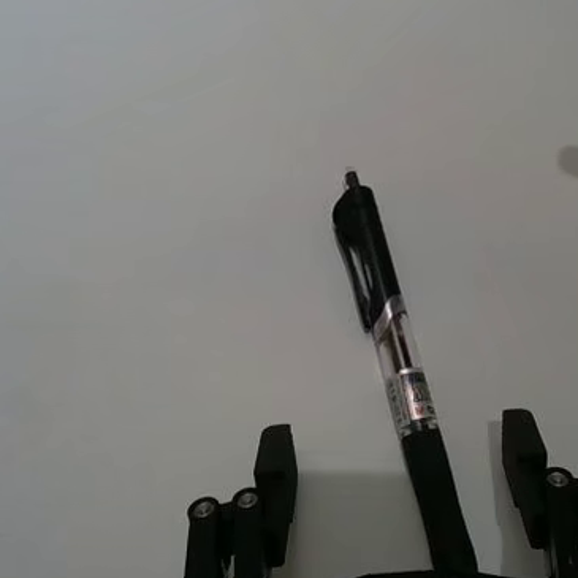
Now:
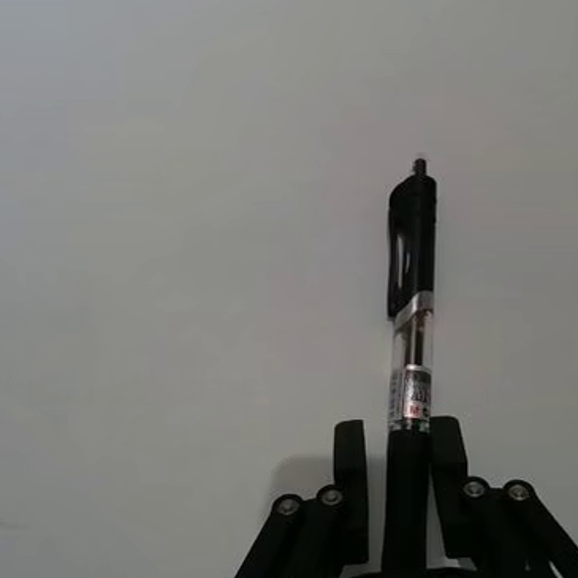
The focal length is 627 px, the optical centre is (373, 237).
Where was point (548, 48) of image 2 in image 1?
[514, 57]
